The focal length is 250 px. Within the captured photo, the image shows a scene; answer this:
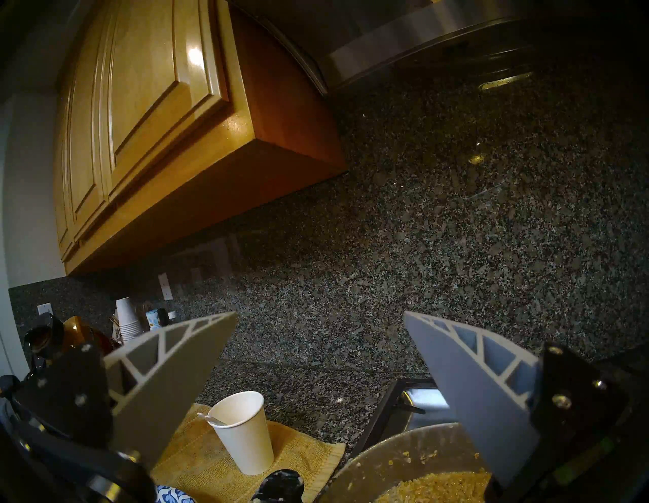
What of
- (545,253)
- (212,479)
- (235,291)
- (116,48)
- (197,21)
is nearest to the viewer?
(197,21)

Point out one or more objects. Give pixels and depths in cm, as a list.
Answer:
- white spoon [211, 419]: 32.2 cm
- pot [433, 481]: 18.6 cm

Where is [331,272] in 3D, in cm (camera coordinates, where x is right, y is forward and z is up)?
(2.6, 57.3, -5.3)

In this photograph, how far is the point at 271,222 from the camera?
63.9cm

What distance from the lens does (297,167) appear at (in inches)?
16.59

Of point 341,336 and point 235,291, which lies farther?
point 235,291

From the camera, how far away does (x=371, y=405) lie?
0.44 meters

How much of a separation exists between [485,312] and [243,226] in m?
0.61

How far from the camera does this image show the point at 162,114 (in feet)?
1.09

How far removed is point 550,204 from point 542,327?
0.712ft

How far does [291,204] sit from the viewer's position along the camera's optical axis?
1.971ft

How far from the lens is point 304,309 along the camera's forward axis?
626 millimetres

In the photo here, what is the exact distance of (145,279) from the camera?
1052 millimetres

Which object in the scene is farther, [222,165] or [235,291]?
[235,291]

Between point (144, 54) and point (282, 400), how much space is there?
2.443 feet

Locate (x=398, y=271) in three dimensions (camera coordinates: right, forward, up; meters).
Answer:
(0.160, 0.496, -0.044)

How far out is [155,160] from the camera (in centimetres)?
37.2

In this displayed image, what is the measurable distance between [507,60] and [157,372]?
23.02 inches
